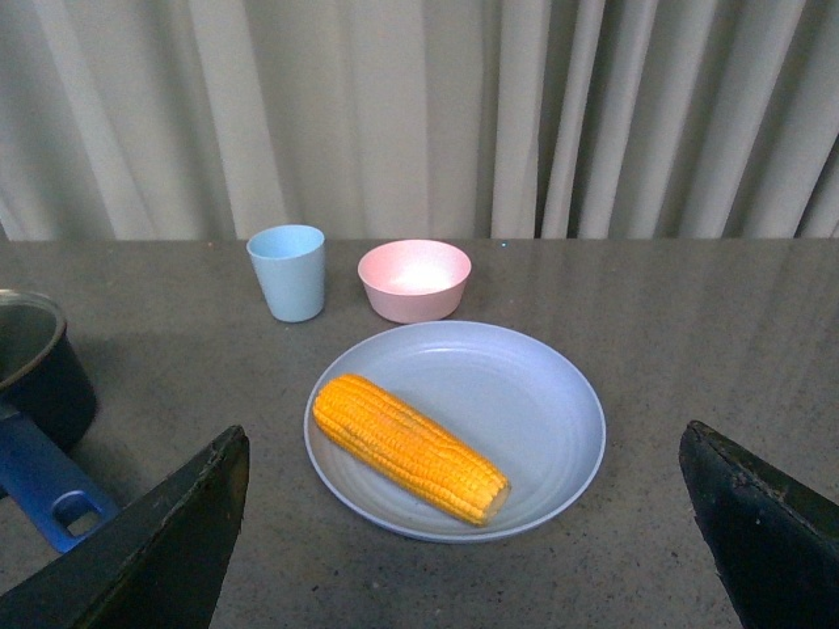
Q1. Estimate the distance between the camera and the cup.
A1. 55.8 cm

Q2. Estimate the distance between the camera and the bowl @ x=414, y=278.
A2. 61.3 cm

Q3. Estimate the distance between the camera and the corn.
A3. 35.7 cm

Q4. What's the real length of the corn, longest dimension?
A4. 15.7 cm

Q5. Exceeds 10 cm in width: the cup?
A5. No

